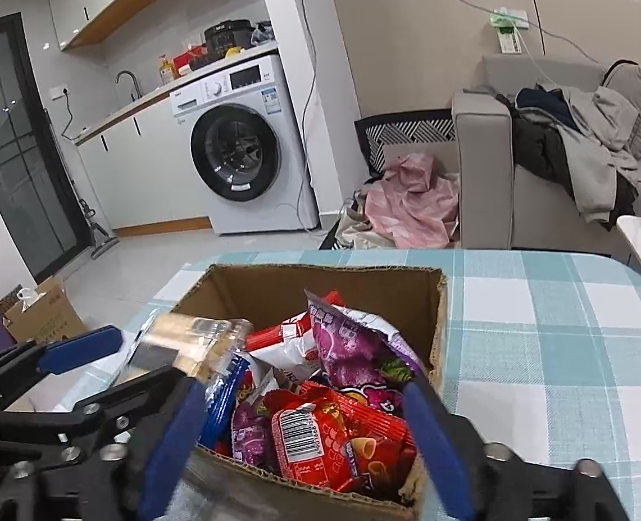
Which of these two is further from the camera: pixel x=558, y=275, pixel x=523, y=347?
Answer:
Pixel x=558, y=275.
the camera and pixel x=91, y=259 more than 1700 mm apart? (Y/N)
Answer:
Y.
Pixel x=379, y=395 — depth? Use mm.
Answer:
Roughly 179 mm.
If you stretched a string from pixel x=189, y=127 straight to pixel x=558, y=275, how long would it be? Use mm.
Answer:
Roughly 1745 mm.
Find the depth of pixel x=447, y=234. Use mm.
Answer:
Roughly 1321 mm.
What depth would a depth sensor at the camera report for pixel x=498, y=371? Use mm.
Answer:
Roughly 259 mm.
